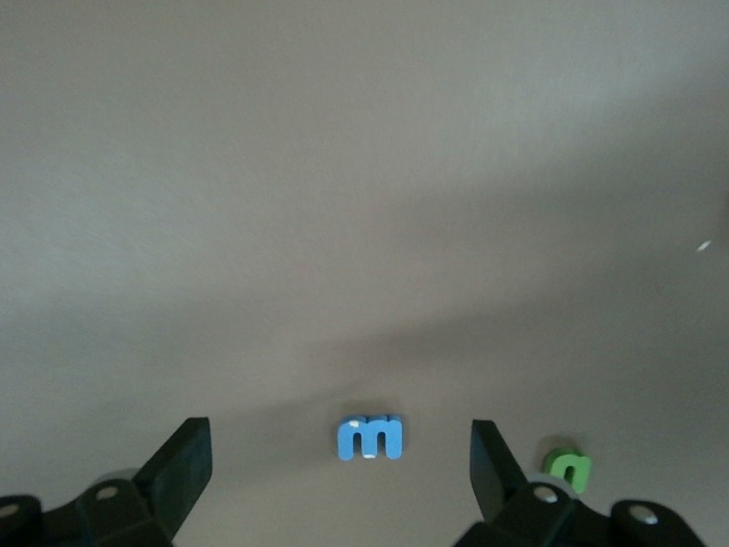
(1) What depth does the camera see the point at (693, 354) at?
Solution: 0.263 meters
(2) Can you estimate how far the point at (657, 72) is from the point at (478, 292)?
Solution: 0.154 meters
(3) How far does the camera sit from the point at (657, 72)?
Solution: 0.239 meters
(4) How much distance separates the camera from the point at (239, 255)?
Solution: 0.242 meters
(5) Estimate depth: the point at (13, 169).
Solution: 0.230 meters
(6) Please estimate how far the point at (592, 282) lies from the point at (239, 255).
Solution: 0.201 meters
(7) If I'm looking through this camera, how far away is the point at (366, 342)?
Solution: 0.252 meters
